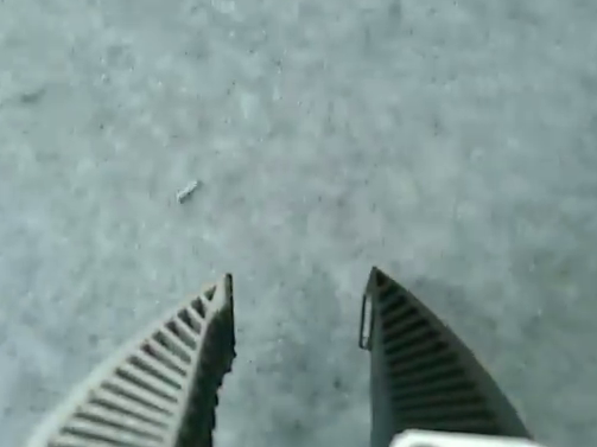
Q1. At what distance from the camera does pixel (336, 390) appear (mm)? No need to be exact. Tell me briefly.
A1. Pixel (336, 390) is at a depth of 133 millimeters.

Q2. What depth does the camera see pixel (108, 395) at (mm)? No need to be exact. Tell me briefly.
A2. Pixel (108, 395) has a depth from the camera of 88 millimeters.

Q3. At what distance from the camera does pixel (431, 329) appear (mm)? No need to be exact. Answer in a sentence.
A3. The distance from the camera to pixel (431, 329) comes out to 106 millimeters.

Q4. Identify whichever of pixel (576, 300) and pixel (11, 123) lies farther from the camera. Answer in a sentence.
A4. Of pixel (576, 300) and pixel (11, 123), the camera is farther from pixel (11, 123).

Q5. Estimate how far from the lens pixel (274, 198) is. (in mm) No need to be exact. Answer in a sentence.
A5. From where the picture was taken, pixel (274, 198) is about 157 millimeters away.

